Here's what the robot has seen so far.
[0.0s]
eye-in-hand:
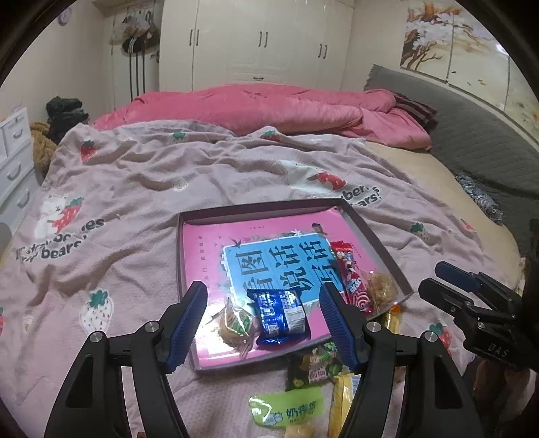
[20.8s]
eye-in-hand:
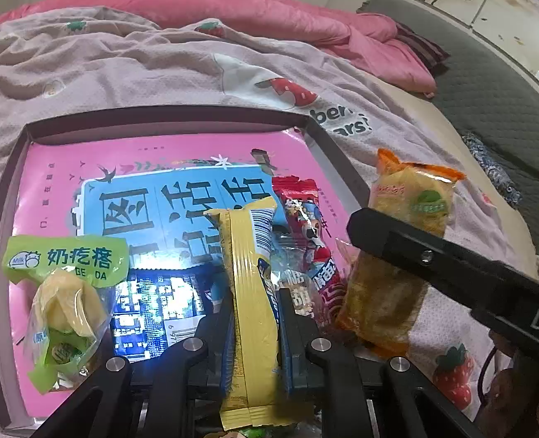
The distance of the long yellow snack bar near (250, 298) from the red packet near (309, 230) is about 8 centimetres.
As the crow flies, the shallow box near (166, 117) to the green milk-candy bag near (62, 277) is 18 centimetres.
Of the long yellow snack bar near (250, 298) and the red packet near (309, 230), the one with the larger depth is the red packet.
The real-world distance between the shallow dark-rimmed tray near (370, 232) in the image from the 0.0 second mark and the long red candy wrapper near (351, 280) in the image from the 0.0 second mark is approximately 12 centimetres.
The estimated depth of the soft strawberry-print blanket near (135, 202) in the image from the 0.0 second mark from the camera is 32 centimetres.
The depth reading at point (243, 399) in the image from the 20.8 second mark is 8 centimetres.
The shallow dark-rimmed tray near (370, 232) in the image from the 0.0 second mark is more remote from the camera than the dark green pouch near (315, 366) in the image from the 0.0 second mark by 15 centimetres.
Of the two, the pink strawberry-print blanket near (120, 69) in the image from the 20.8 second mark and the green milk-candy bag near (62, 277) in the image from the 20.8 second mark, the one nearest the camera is the green milk-candy bag.
